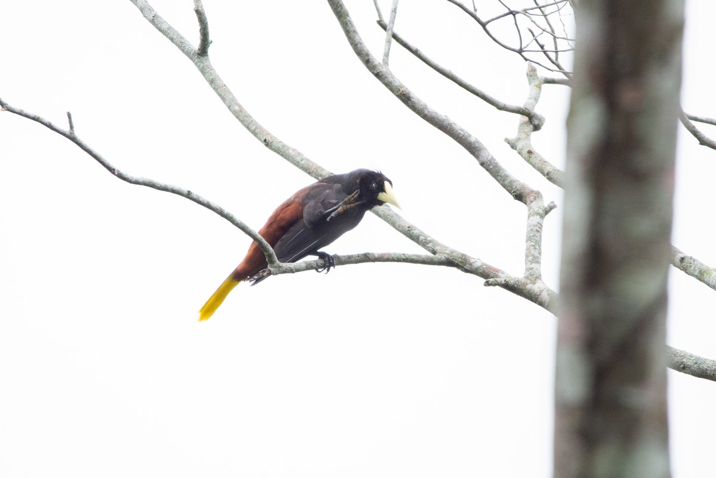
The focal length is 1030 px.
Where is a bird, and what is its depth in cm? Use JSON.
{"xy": [309, 226], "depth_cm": 160.1}
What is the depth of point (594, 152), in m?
0.733
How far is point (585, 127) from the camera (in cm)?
73.3
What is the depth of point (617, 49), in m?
0.729
